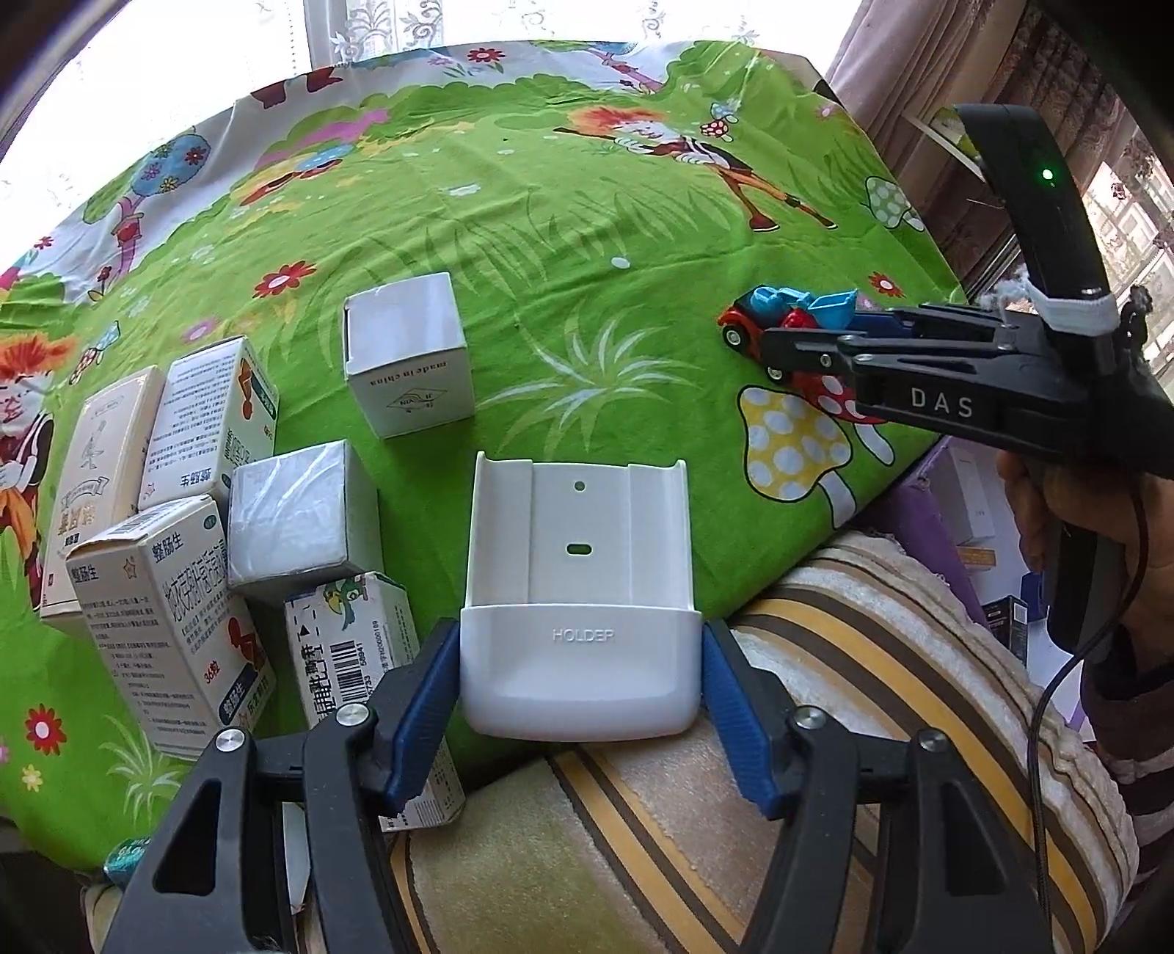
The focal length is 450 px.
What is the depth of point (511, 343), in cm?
18.4
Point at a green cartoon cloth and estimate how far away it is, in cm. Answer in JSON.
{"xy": [596, 194], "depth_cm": 24.4}
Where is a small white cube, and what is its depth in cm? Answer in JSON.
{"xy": [303, 514], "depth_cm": 11.3}
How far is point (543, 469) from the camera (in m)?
0.141
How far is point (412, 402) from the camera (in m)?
0.146
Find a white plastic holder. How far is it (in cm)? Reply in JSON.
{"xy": [580, 624], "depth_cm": 10.8}
